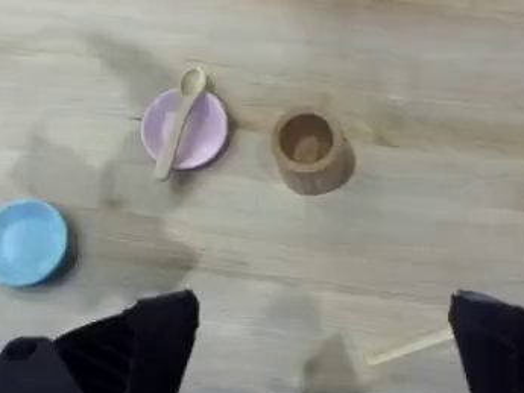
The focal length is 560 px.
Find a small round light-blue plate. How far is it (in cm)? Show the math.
Position in the image: (23, 240)
Endpoints: (24, 199), (24, 284)
Apparent size = 284 − 199 = 85 px
True size ≈ 7.7 cm
Distance = focal length × true size / apparent size = 560 × 7.7 / 85 = 50.7 cm
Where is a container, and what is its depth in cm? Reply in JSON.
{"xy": [310, 150], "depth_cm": 47.8}
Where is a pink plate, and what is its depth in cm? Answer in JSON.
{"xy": [204, 138], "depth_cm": 50.3}
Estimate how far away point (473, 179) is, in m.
0.49
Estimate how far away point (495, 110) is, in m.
0.50
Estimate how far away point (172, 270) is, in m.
0.49
